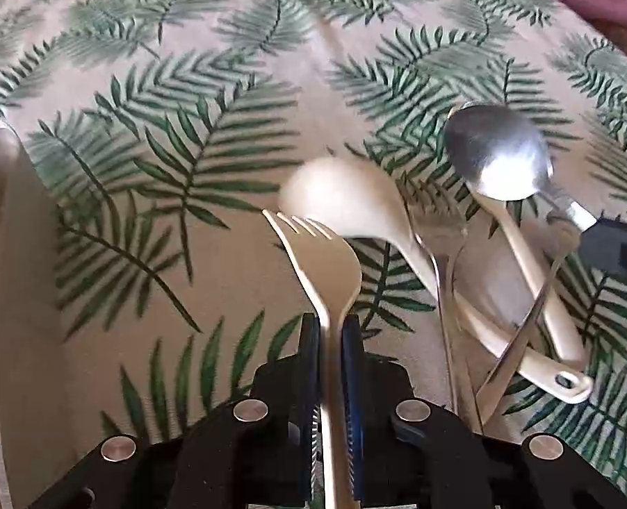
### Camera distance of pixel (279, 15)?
Approximately 30.9 centimetres

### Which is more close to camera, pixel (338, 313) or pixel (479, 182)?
Pixel (338, 313)

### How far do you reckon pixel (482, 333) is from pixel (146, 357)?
Approximately 14.0 centimetres

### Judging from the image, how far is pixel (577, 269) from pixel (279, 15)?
Approximately 28.8 centimetres

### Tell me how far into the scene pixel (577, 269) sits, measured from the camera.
Approximately 19.3 centimetres

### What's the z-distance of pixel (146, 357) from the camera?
Approximately 16.0 centimetres

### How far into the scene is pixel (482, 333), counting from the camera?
Approximately 17.2 centimetres

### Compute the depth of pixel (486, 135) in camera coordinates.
Approximately 16.7 centimetres

